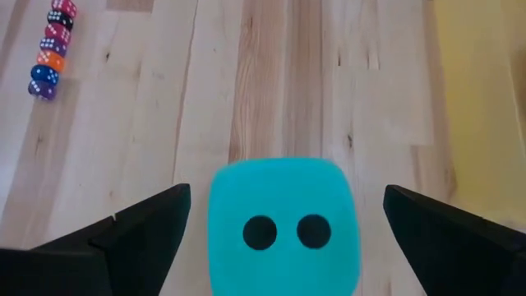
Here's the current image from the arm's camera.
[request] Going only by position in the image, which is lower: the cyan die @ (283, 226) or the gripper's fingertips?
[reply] the cyan die @ (283, 226)
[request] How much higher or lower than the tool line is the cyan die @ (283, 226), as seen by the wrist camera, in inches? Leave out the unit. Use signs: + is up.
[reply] -1.1
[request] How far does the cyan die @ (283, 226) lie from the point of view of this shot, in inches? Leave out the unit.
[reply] 5.3
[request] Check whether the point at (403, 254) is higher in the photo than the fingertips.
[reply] no
